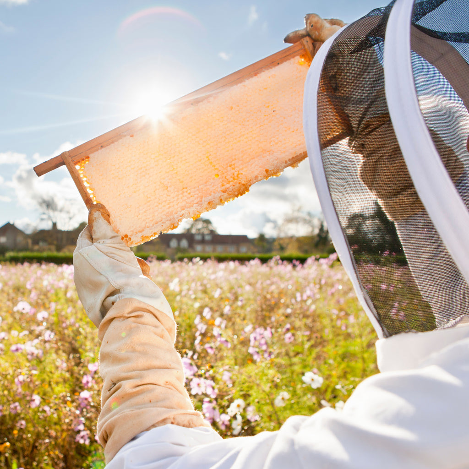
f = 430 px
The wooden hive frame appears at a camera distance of 54.1 centimetres.
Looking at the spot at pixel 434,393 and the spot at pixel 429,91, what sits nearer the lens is the spot at pixel 434,393.
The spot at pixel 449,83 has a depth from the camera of 35.3 centimetres.
